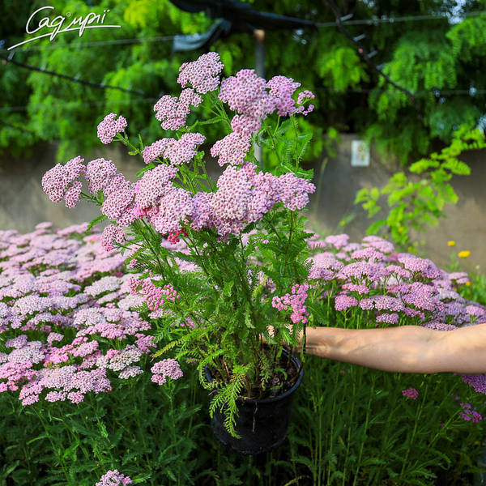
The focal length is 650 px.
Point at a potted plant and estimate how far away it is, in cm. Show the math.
Pixel: (217, 240)
Opposite edges: (185, 65), (256, 450)
Size in pixels = sqrt((256 - 185)**2 + (450 - 65)**2) = 391 px
True size ~ 67.5 cm
Distance = focal length * true size / size in pixels = 650 * 67.5 / 391 = 112.2 cm
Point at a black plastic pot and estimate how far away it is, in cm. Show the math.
Pixel: (258, 419)
Opposite edges: (225, 445), (303, 376)
Size in pixels = sqrt((303 - 225)**2 + (445 - 376)**2) = 104 px
True size ~ 20.0 cm
Distance = focal length * true size / size in pixels = 650 * 20.0 / 104 = 125.0 cm
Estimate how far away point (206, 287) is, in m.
1.145
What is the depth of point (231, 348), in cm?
118.0
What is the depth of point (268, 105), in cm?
102.6
